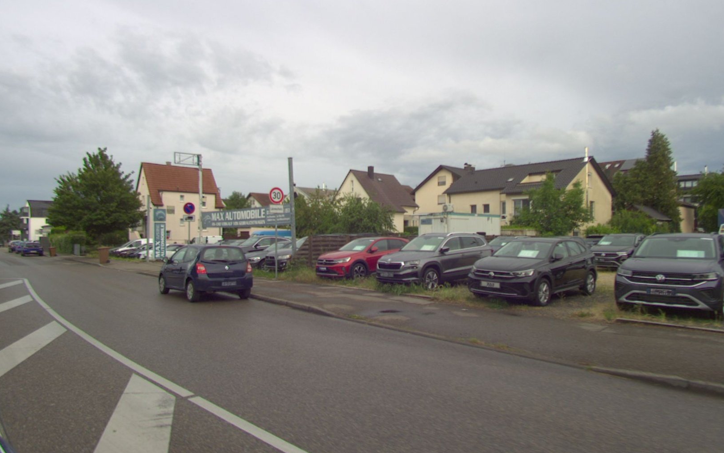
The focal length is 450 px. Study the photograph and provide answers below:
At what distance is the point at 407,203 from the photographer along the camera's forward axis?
5580cm

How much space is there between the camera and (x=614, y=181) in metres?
54.6

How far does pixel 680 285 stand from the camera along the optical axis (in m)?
7.96

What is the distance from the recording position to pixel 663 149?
5228cm

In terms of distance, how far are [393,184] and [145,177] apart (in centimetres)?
3070

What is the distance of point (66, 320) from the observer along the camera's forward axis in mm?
8211

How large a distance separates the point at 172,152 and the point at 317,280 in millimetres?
12071

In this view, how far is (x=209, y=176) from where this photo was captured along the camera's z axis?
197 feet

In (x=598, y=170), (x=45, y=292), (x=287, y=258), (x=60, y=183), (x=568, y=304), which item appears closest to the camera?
(x=568, y=304)

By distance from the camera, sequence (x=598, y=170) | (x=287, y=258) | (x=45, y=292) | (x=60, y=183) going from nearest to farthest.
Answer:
(x=45, y=292), (x=287, y=258), (x=60, y=183), (x=598, y=170)

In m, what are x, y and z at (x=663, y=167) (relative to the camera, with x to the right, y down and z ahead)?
(34.73, -6.52, 51.89)

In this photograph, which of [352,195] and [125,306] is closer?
[125,306]

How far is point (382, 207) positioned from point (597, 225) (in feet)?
64.2

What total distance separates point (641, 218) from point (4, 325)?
4928cm

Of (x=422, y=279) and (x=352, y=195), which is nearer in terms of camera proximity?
(x=422, y=279)

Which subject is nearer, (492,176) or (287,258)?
(287,258)

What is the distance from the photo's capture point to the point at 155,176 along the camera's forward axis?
2160 inches

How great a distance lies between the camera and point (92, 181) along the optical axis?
36770 mm

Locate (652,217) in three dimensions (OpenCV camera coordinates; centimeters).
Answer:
(2799, -86, 4328)

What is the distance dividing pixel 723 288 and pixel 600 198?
40400 millimetres

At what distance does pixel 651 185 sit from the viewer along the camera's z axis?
2049 inches

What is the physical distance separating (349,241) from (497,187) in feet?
102

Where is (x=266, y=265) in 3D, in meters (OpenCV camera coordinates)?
(-3.89, 1.57, 18.13)
